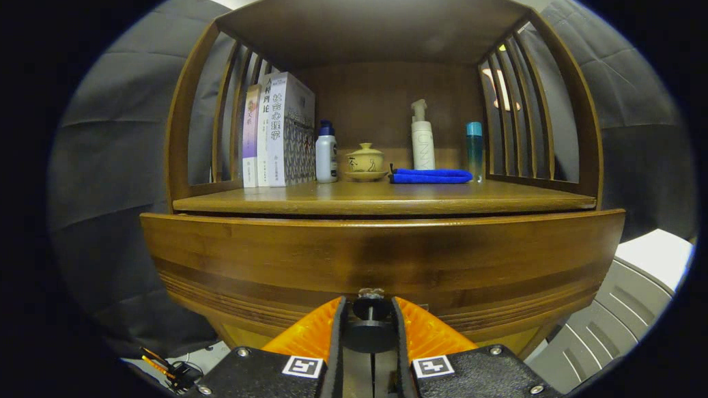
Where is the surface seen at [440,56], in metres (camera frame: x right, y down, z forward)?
(0.208, -0.416, 0.419)

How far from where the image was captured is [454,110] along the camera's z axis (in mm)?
477

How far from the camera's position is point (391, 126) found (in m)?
0.51

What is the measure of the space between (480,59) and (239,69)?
560mm

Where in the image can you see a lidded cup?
(364, 158)

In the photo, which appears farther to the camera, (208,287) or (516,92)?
(516,92)

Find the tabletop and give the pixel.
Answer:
(383,198)

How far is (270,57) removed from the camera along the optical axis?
41.7 centimetres

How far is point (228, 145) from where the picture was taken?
353mm

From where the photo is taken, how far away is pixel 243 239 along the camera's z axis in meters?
0.18

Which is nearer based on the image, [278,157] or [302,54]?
[278,157]

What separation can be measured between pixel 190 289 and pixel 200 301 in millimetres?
20

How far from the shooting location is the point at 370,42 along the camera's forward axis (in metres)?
0.38

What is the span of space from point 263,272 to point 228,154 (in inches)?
11.34

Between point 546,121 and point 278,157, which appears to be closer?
point 546,121

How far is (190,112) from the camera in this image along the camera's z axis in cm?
23.8

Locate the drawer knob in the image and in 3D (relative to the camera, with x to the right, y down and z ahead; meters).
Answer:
[369,328], at (0.008, 0.088, 0.112)

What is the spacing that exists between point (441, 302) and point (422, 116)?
41.7cm

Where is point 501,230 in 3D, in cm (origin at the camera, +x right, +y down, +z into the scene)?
(11.5, 2.7, 14.7)

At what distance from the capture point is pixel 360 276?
162mm

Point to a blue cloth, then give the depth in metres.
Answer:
(431,175), 0.352 metres
